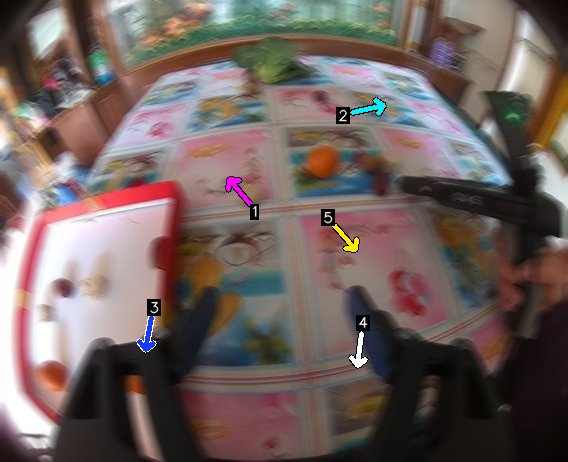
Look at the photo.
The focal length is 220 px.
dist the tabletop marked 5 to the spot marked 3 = 16.6cm
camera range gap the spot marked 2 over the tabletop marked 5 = 14.0cm
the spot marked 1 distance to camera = 22.3cm
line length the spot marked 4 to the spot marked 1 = 21.0cm
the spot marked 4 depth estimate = 13.0cm
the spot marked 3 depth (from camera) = 6.0cm
